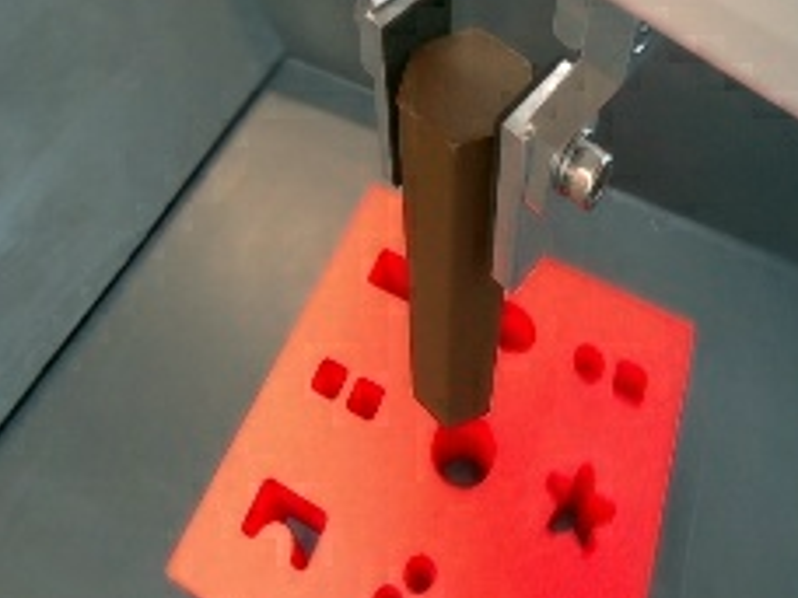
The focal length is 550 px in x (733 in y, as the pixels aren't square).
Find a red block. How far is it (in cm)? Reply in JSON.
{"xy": [477, 589], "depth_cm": 27.5}
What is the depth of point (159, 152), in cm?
45.3
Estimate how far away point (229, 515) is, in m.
0.294
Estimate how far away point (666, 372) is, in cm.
32.5
